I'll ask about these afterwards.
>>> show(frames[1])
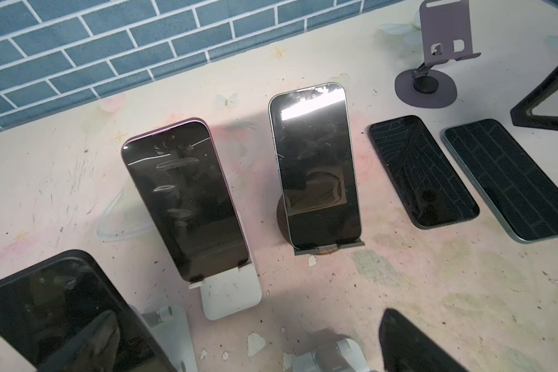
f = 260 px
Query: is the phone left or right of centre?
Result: left
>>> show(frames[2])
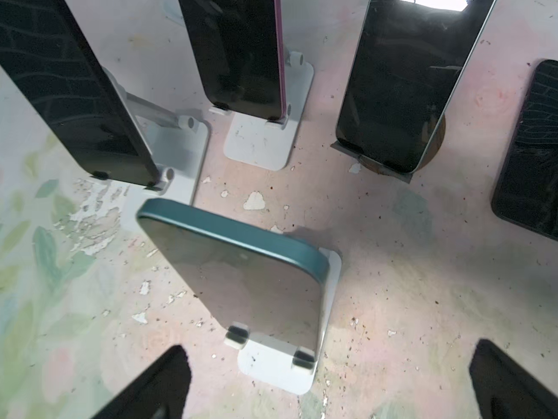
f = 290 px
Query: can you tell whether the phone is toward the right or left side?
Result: right
